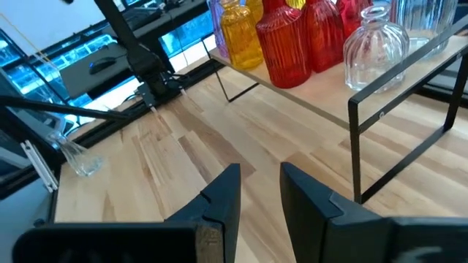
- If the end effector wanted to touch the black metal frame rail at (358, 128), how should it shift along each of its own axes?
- Right: 11.3 cm, down: 2.5 cm, forward: 13.3 cm.
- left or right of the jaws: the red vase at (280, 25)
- Right.
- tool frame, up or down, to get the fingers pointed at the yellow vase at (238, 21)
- Up.
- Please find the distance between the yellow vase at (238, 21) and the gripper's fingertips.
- ~32.3 cm.
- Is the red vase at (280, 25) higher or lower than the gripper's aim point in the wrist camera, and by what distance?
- Up: 7.6 cm.
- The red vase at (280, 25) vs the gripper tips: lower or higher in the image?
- Higher.
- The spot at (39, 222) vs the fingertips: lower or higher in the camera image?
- Lower.
